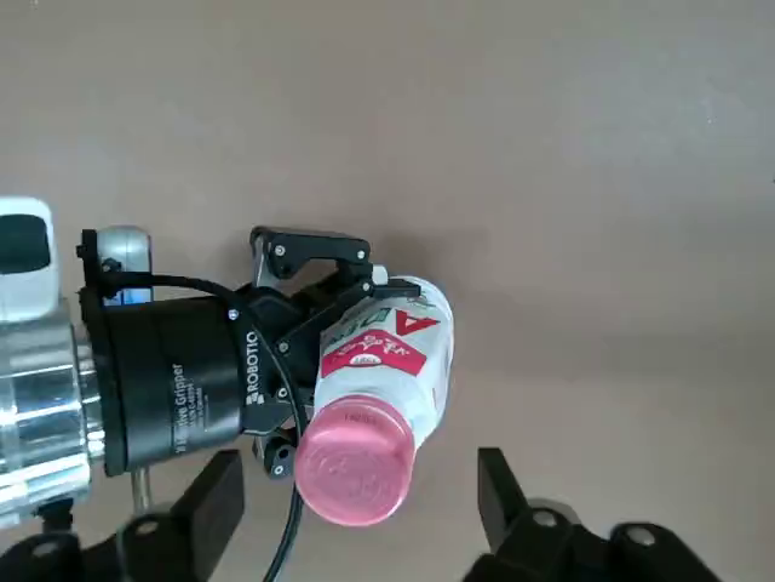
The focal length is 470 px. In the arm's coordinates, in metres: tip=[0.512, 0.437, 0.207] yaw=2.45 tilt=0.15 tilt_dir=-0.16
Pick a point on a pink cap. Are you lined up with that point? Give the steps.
Pink cap: pixel (356, 449)
Spot straight below the gripper: (366, 449)
Offset right in the image ≈ -0.004 m
Offset up in the image ≈ 0.000 m
Image right, in the arm's axes = (cos(yaw), sin(yaw)) = (cos(2.45), sin(2.45)) = (-0.770, 0.638)
Image up, in the arm's axes = (-sin(yaw), cos(yaw)) = (-0.638, -0.770)
Move = offset right × image right + offset up × image up = -0.004 × (-0.770, 0.638) + 0.000 × (-0.638, -0.770) = (0.003, -0.003) m
Goal = tip + move = (0.512, 0.437) + (0.003, -0.003) = (0.515, 0.434) m
Length of the move = √(0.003² + (-0.003)²) = 0.004 m
Lined up (within 0.02 m)? 0.004 < 0.02, so yes
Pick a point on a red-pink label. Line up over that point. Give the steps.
Red-pink label: pixel (375, 348)
Spot straight below the gripper: (366, 449)
Offset right in the image ≈ -0.005 m
Offset up in the image ≈ 0.019 m
Image right, in the arm's axes = (cos(yaw), sin(yaw)) = (cos(2.45), sin(2.45)) = (-0.770, 0.638)
Image up, in the arm's axes = (-sin(yaw), cos(yaw)) = (-0.638, -0.770)
Move = offset right × image right + offset up × image up = -0.005 × (-0.770, 0.638) + 0.019 × (-0.638, -0.770) = (-0.008, -0.018) m
Goal = tip + move = (0.512, 0.437) + (-0.008, -0.018) = (0.504, 0.419) m
Length of the move = √((-0.008)² + (-0.018)²) = 0.01970 m
Lined up to begin with (within 0.02 m)? 0.01970 < 0.02, so yes
